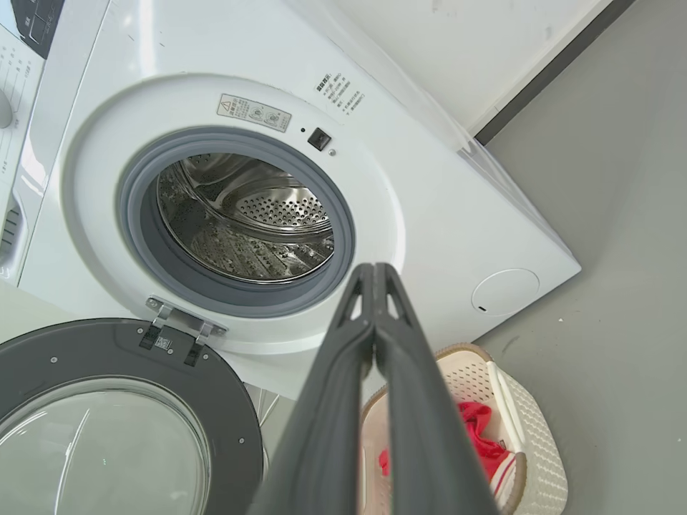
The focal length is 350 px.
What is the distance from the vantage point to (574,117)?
0.769 m

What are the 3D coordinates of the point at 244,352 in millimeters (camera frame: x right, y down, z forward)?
(-190, 181, 692)

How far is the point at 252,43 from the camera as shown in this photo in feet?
1.180

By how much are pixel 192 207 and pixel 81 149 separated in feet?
1.236

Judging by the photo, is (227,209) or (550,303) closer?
(550,303)

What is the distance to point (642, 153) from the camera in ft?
1.919

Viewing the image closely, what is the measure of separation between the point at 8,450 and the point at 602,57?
51.39 inches

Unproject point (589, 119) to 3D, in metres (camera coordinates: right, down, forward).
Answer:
(0.534, -0.303, 0.726)

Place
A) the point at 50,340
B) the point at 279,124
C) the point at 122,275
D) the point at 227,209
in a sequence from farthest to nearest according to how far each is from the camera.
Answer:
1. the point at 227,209
2. the point at 122,275
3. the point at 50,340
4. the point at 279,124

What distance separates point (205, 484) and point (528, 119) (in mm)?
1061

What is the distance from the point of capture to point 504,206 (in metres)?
0.473

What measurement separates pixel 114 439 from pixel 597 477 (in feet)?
2.147

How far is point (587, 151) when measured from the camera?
27.29 inches

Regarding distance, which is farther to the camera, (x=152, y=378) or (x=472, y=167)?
(x=152, y=378)

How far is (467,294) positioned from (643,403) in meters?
0.269

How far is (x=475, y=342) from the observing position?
68.5 cm

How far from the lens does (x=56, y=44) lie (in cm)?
37.5

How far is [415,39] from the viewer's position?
33.11 inches

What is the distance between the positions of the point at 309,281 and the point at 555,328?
0.429m

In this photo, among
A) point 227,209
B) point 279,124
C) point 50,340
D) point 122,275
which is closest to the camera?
point 279,124

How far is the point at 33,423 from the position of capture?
0.479 m

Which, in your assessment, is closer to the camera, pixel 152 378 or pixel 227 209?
pixel 152 378

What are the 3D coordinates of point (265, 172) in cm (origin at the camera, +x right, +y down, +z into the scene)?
(-18.8, -20.6, 85.3)
